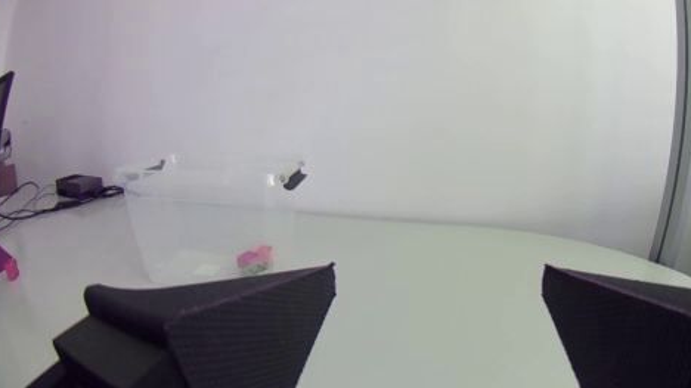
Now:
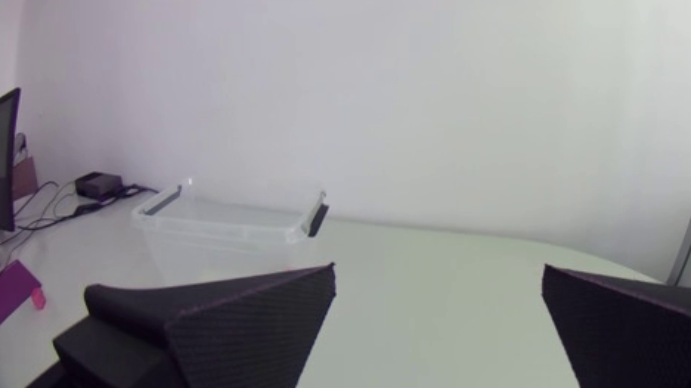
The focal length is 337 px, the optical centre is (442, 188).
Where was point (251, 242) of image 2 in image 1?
[230, 184]
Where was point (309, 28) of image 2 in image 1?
[291, 26]
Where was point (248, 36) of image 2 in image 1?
[233, 33]
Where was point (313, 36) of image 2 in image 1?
[295, 32]
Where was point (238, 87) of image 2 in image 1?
[221, 82]
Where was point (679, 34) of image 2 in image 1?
[638, 26]
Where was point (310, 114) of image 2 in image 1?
[289, 106]
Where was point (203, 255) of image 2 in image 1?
[180, 208]
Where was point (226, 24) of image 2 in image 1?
[213, 22]
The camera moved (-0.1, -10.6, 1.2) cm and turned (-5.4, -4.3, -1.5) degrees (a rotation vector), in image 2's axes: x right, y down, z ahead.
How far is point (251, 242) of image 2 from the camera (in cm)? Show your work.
In image 1: (230, 184)
Lens distortion: too large to triangulate
Depth ≈ 33.9 cm
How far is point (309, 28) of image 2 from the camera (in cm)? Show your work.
In image 1: (291, 26)
Lens distortion: too large to triangulate
Depth ≈ 67.1 cm
